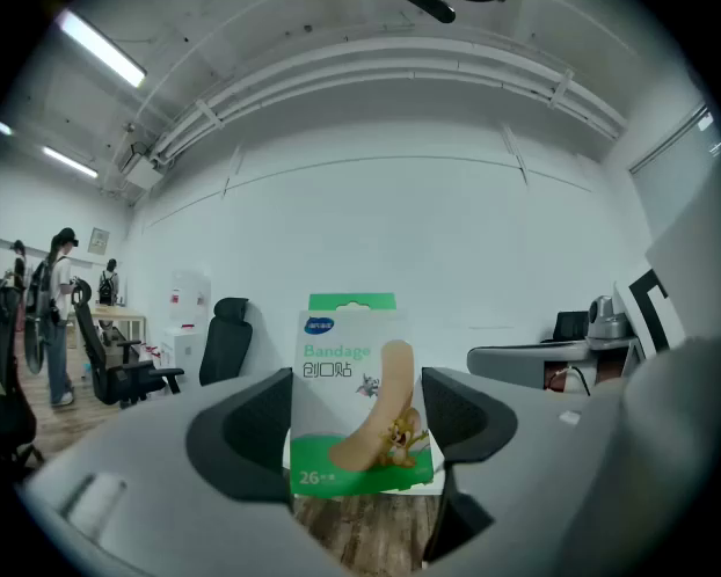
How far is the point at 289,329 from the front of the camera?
3.297 ft

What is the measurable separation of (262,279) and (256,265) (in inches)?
4.77

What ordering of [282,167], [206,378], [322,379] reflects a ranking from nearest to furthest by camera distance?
1. [322,379]
2. [206,378]
3. [282,167]

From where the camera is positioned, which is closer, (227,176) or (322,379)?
(322,379)

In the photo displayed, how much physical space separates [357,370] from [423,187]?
3.913 feet

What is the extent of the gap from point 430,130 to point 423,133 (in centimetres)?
8.1

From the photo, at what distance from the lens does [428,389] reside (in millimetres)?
78

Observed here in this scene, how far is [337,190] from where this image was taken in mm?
1076

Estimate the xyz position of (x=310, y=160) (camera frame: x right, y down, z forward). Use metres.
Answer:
(-0.397, -1.014, 1.165)

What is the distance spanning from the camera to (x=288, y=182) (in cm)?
116.8

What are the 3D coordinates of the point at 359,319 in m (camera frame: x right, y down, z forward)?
(0.000, 0.017, 0.095)

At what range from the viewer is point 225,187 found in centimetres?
131.6

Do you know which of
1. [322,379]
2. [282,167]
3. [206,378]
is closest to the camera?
[322,379]

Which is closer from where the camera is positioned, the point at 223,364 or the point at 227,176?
the point at 223,364

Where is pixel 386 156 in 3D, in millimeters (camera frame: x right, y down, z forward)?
(186, -930, 1052)

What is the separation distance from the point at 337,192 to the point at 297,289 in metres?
0.687

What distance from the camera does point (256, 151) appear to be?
1.323 m

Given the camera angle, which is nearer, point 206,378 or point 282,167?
point 206,378

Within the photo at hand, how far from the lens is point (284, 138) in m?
1.277

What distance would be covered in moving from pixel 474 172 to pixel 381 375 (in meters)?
1.415

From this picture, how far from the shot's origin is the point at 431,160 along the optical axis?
99.2 cm

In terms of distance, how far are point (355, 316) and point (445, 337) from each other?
35.58 inches

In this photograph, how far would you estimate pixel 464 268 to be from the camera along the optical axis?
2.860ft
